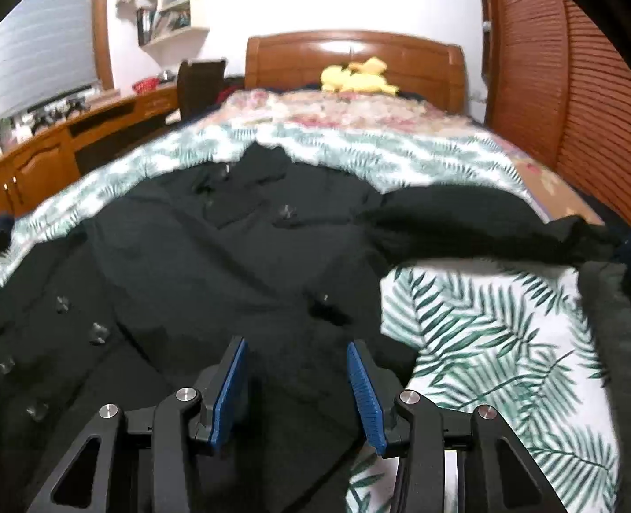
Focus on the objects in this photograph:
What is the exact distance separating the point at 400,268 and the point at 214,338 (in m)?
0.185

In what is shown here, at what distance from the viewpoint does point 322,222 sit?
0.282m

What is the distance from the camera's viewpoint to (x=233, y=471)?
9.3 cm

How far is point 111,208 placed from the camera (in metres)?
0.335

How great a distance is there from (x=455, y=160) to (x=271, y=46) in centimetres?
165.2

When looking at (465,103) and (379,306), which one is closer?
(379,306)

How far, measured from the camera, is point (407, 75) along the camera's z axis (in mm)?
1360

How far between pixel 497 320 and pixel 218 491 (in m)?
0.243

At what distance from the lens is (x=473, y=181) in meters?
0.442

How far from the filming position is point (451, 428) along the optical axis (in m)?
0.062

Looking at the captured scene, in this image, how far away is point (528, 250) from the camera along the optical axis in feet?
0.769

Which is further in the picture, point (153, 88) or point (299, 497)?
point (153, 88)

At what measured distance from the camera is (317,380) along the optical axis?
0.127 m

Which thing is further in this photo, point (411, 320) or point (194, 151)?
point (194, 151)

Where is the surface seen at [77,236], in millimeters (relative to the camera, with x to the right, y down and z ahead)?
(-353, -38, 289)

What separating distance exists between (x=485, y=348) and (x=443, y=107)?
1757mm

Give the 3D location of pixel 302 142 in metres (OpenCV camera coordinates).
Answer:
(-0.029, -0.292, 0.649)
